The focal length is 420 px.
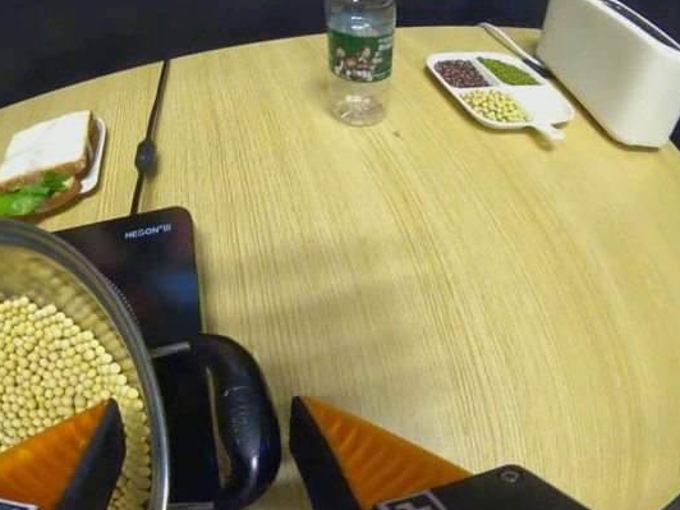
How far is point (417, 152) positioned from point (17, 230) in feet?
0.95

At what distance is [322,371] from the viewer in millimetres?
219

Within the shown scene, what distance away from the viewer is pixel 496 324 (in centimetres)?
23.9

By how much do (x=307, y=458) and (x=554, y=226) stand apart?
0.836 ft

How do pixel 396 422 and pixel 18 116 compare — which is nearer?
pixel 396 422

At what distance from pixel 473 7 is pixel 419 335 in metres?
0.60

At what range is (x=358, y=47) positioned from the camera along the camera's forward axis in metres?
0.28

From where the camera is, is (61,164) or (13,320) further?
(61,164)

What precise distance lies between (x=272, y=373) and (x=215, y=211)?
0.14m

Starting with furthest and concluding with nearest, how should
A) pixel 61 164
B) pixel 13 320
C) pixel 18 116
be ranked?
pixel 18 116 > pixel 61 164 > pixel 13 320

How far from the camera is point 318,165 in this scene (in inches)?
11.97

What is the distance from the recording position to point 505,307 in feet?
0.81

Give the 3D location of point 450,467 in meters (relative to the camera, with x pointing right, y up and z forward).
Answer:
(0.036, -0.064, 0.097)

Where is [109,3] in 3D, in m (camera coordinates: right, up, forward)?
(-0.256, 0.362, 0.358)

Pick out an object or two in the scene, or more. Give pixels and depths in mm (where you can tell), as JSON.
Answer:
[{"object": "round wooden table", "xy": [467, 274], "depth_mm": 258}, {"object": "black induction cooktop", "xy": [147, 255]}]

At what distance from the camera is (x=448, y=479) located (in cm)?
9.0

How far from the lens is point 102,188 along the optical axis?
283mm

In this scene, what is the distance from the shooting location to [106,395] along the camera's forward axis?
0.18m
